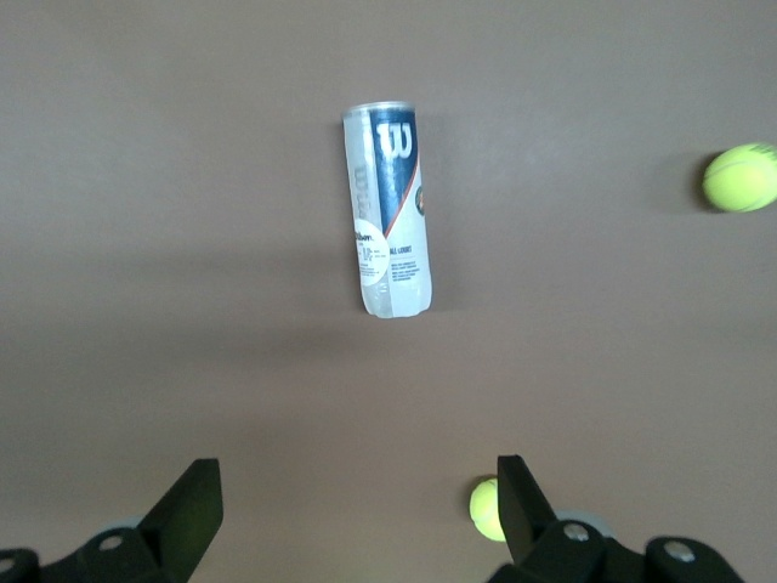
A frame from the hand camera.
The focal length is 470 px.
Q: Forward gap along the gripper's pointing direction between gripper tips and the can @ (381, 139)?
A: 11.6 inches
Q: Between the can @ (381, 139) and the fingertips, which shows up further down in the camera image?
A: the fingertips
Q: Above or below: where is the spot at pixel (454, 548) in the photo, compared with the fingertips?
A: below
